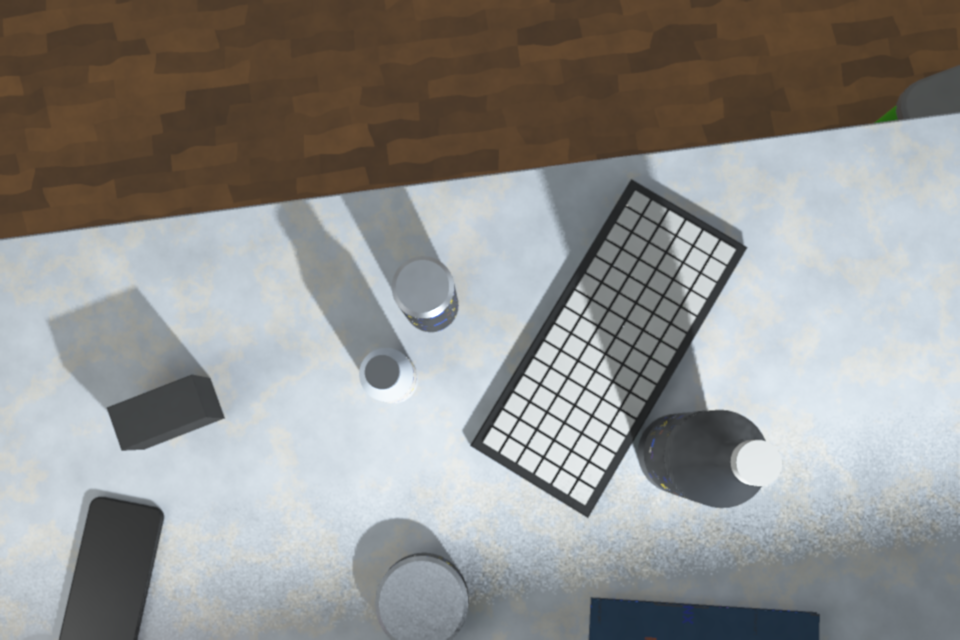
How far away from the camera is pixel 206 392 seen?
958 mm

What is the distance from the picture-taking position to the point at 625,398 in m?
0.975

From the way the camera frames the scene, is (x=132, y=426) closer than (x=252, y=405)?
Yes

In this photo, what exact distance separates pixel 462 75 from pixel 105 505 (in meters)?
1.215

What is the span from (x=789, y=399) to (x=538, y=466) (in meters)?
0.250

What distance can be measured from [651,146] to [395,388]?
117.3 centimetres

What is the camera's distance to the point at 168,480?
0.985 meters

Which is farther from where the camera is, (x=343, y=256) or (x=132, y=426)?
(x=343, y=256)

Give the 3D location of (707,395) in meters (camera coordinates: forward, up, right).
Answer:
(0.989, -0.072, 0.218)

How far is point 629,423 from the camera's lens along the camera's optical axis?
97.0 cm

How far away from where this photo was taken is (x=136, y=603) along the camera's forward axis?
96.5 centimetres

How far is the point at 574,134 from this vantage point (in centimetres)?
194.3

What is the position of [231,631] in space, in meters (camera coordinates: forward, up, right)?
(0.970, -0.293, -0.234)

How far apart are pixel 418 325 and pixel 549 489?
197 millimetres

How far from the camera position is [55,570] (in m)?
0.977

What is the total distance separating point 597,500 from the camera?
3.170ft
